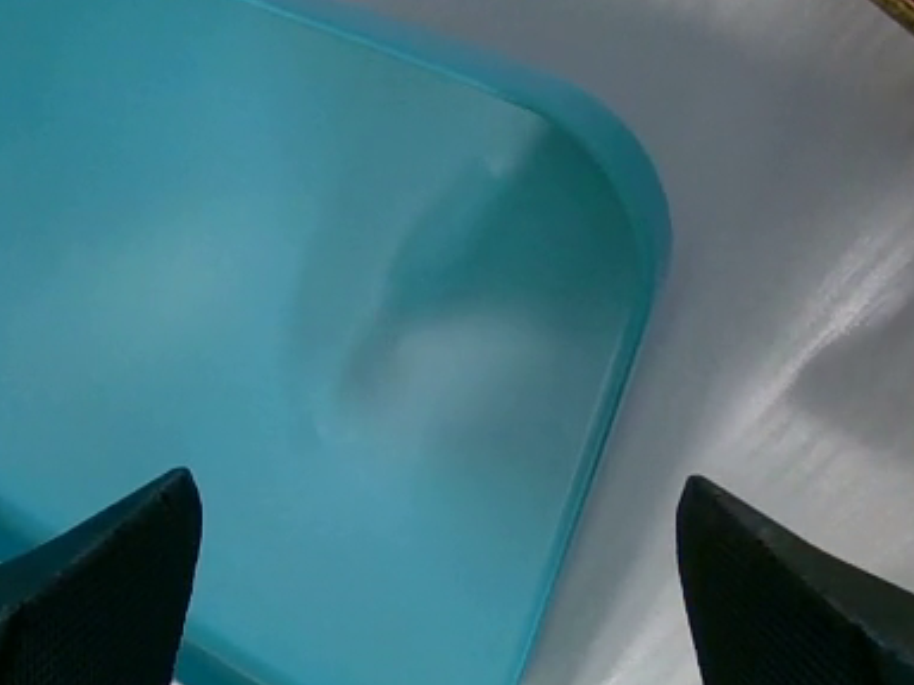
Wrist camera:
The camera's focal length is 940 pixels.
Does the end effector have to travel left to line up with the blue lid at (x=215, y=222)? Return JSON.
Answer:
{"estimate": true}
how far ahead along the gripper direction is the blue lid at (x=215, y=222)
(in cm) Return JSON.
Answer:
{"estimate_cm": 5.1}
